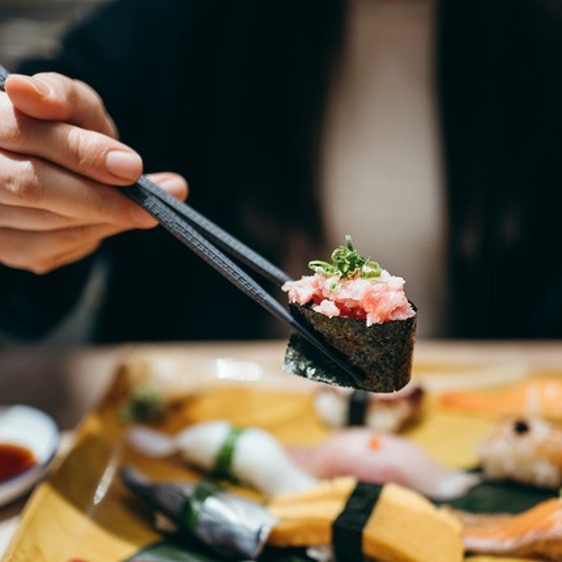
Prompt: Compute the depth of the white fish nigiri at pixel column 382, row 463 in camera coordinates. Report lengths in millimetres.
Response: 383 millimetres

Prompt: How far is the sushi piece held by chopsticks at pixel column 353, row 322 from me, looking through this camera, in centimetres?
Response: 29.9 centimetres

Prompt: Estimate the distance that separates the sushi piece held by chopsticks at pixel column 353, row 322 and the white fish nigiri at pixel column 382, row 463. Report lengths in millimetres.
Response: 109 millimetres

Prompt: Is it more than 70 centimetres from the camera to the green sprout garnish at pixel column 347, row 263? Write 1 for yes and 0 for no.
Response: 0

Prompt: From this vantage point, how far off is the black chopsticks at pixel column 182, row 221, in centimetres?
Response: 31.4 centimetres

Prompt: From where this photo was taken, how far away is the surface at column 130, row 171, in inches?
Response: 12.2 inches

